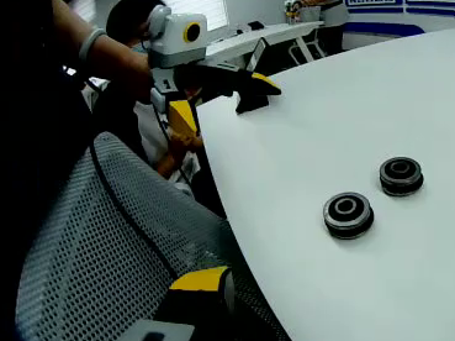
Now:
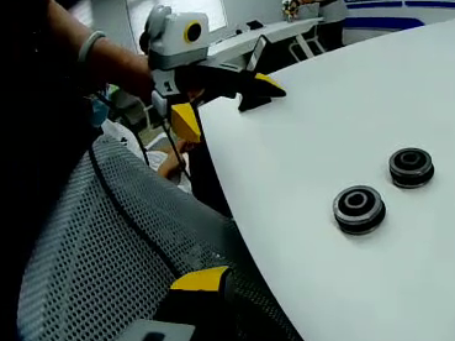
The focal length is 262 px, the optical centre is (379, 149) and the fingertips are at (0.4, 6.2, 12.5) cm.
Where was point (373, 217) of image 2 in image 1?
[361, 222]
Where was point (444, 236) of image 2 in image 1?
[432, 243]
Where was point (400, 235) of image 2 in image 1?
[390, 241]
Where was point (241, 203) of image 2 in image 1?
[235, 203]
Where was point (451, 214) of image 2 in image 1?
[440, 222]
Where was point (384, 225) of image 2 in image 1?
[373, 231]
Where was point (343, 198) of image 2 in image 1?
[333, 204]
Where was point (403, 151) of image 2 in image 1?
[394, 160]
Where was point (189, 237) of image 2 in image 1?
[184, 235]
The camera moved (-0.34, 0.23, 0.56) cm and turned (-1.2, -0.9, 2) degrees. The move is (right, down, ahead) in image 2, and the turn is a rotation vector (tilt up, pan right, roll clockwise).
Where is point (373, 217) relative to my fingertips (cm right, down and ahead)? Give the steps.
In image 1: (361, 222)
Lens distortion: small
Without the rotation = (361, 222) rotated by (1.2, 0.9, -2) degrees = (368, 217)
Disparity in x = 368 − 373 = -5 px, too small to triangulate
Estimated depth ≈ 20.1 cm
Right of the camera = (x − centre x) × depth / focal length = (373 − 379) × 20.1 / 262 = -0.5 cm
Down from the camera = (y − centre y) × depth / focal length = (217 − 149) × 20.1 / 262 = 5.2 cm
Offset = (right, down, depth) − fingertips = (-0.5, 5.2, 20.1) − (0.4, 6.2, 12.5) = (-0.9, -1.0, 7.6) cm
Between the fingers? no
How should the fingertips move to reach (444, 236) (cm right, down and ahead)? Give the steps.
In image 1: (432, 243)
Lens distortion: small
Without the rotation = (432, 243) rotated by (1.2, 0.9, -2) degrees = (439, 235)
Disparity in x = 439 − 444 = -5 px, too small to triangulate
Estimated depth ≈ 19.6 cm
Right of the camera ≈ 5.1 cm
Down from the camera ≈ 6.9 cm
Offset = (right, down, depth) − fingertips = (5.1, 6.9, 19.6) − (0.4, 6.2, 12.5) = (4.7, 0.7, 7.1) cm
Between the fingers? no
